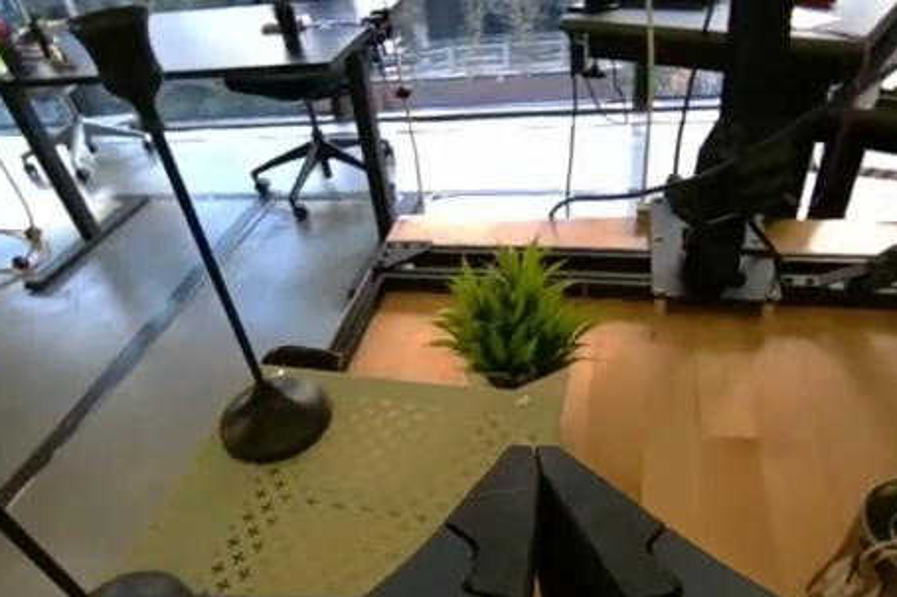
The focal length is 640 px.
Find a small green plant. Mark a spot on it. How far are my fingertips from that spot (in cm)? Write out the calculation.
Where the fingertips would meet: at (529, 474), depth ~ 11.0 cm
Small green plant: at (514, 327), depth ~ 48.1 cm
Ahead = object depth - fingertip depth = 48.1 - 11.0 = 37.1 cm
Right of the fingertips ~ 2.3 cm
Down from the fingertips ~ -4.6 cm
Distance = sqrt(ahead**2 + right**2 + down**2) = sqrt(37.1**2 + 2.3**2 + (-4.6)**2) = 37.5 cm
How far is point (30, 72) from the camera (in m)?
2.011
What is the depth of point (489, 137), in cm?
326.0
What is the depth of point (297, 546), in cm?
33.5
